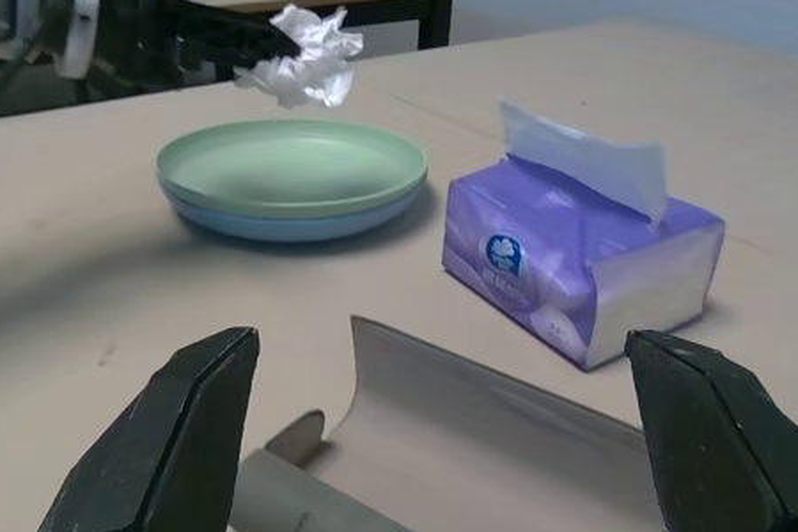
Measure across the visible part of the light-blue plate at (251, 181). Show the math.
True size ≈ 17.1 cm
Opposite edges: (158, 181), (424, 181)
Size in pixels = 424 - 158 = 266 px
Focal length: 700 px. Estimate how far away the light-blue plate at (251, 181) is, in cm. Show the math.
Distance from the camera = focal length · true size / size in pixels = 700 · 17.1 / 266 = 45.0 cm
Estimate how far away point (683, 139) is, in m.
0.658
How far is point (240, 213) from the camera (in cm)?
42.4
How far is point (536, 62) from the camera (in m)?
0.907
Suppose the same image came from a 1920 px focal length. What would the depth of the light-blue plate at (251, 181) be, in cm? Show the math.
Distance from the camera = focal length · true size / size in pixels = 1920 · 17.1 / 266 = 123.4 cm
